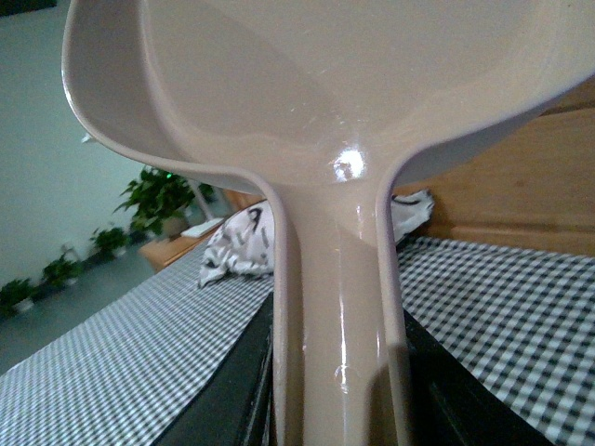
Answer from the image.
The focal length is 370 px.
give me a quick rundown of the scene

A glossy beige object fills the middle of the view, with dark gripper parts at the bottom edge. Behind it is a bed with a checked cover, a crumpled white and grey cloth and a wooden headboard or panel. Several green potted plants are off to the left by a pale wall.

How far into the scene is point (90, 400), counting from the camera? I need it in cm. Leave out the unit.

75.2

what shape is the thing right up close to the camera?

It has a narrow, rounded stem that flares out into a wide, smooth form at the top.

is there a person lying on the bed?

No, nobody is on the bed.

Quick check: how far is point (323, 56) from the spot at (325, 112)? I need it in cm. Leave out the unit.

2.9

